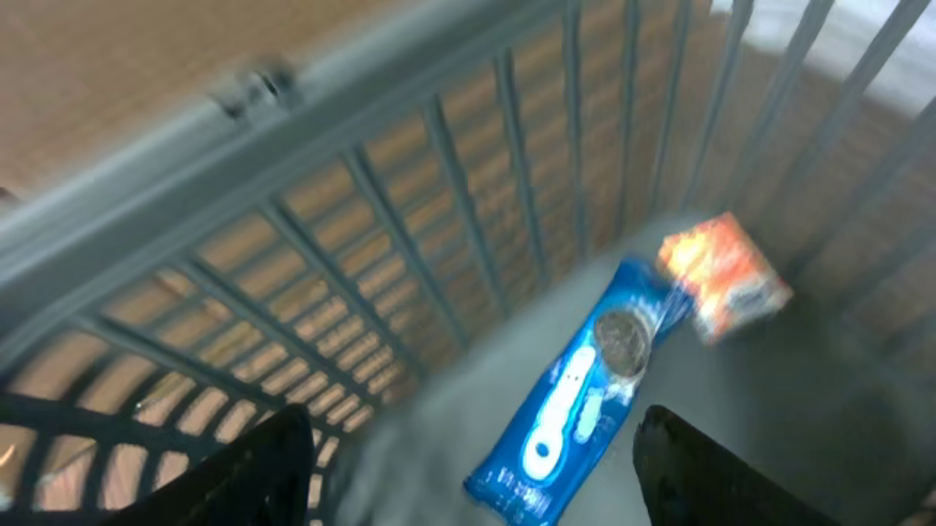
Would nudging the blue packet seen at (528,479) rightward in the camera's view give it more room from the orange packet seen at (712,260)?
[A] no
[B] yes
[A] no
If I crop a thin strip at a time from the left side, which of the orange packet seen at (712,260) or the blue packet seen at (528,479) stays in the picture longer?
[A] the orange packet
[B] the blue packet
[A] the orange packet
